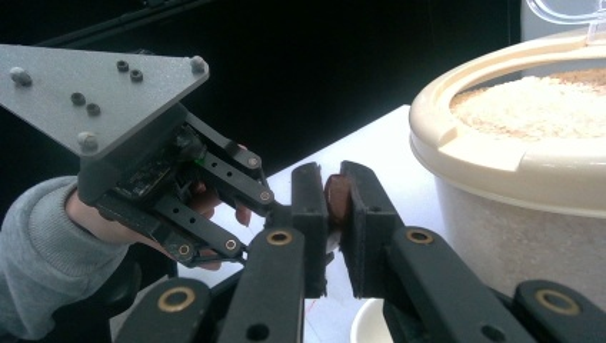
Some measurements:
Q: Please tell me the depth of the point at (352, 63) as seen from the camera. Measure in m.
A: 1.315 metres
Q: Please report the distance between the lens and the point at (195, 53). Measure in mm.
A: 1026 millimetres
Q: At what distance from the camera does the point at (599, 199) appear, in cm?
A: 11.5 centimetres
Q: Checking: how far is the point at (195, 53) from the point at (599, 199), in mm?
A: 1099 millimetres
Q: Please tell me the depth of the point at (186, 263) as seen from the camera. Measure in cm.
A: 15.1 centimetres
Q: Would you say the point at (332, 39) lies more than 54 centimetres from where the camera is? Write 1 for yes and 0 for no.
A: 1
